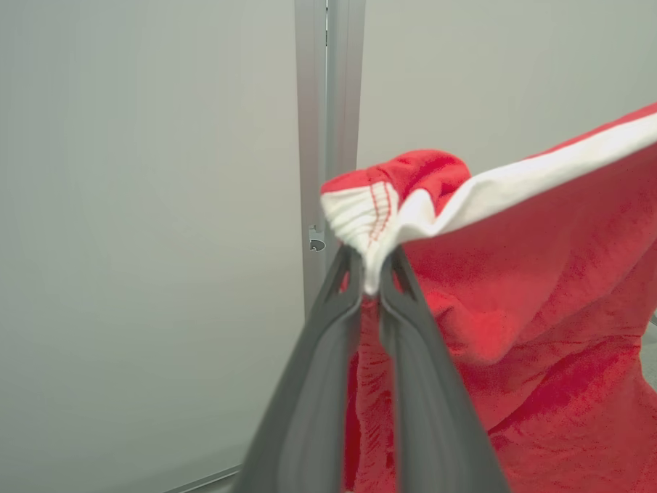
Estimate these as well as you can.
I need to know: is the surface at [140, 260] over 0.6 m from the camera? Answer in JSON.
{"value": false}

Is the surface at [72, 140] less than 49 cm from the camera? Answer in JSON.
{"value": true}

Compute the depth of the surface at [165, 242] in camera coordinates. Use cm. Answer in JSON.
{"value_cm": 32}

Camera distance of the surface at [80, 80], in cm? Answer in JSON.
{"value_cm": 24}

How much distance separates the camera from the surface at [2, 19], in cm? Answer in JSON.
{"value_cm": 21}

